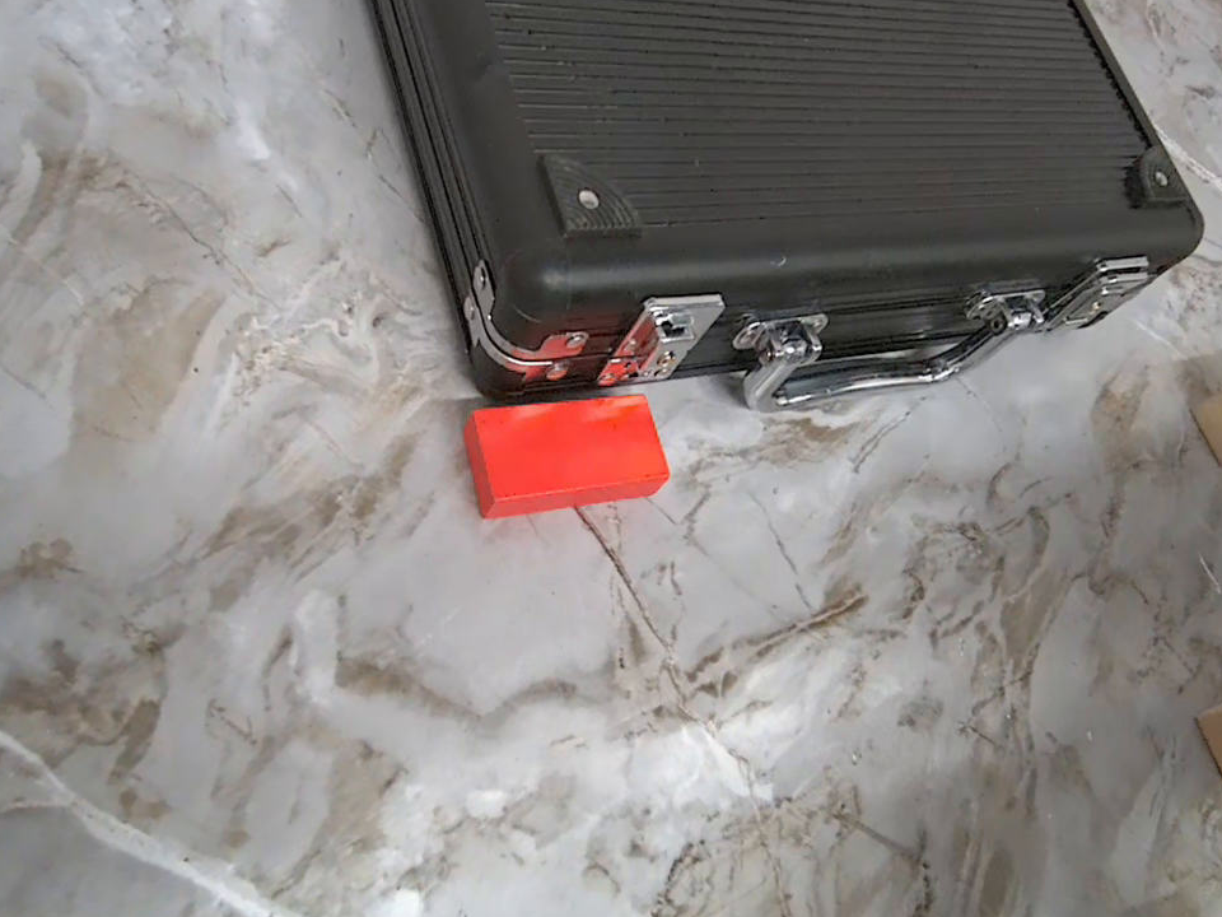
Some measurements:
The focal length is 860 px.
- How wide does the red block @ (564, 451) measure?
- 1.2 inches
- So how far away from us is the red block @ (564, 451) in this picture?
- 10.5 inches
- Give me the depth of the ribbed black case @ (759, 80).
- 11.0 inches
